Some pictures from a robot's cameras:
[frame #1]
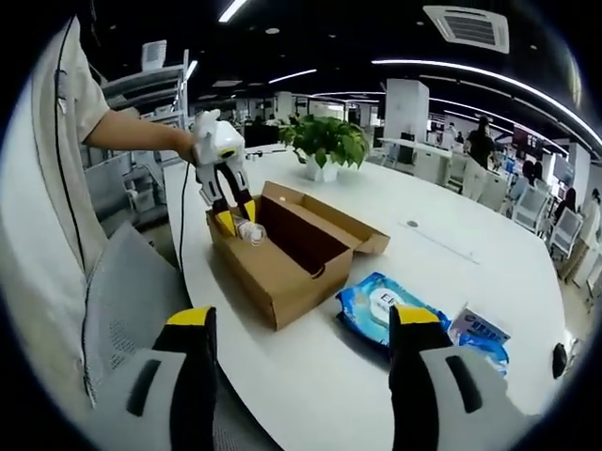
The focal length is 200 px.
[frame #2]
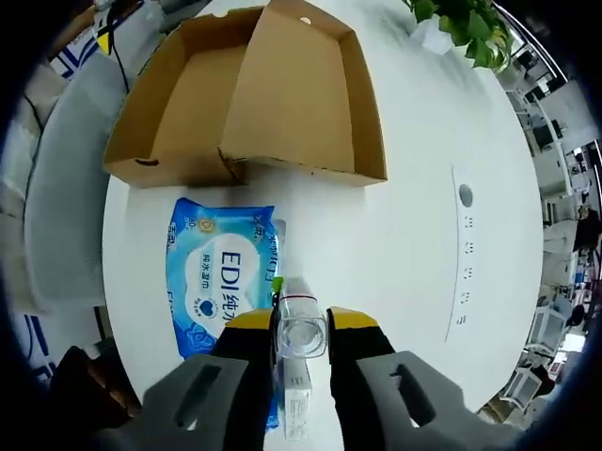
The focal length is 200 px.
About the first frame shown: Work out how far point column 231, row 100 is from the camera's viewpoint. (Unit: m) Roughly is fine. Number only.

5.2

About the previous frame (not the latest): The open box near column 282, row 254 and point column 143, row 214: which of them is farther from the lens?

point column 143, row 214

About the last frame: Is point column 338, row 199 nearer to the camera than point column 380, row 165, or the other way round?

point column 380, row 165

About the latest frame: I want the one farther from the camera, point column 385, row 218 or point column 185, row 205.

point column 385, row 218

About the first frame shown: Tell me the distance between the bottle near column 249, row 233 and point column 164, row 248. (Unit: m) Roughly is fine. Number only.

1.8

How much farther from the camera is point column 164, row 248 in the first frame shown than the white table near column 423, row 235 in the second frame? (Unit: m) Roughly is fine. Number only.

1.3

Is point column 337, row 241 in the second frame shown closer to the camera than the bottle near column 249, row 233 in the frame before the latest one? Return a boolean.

true

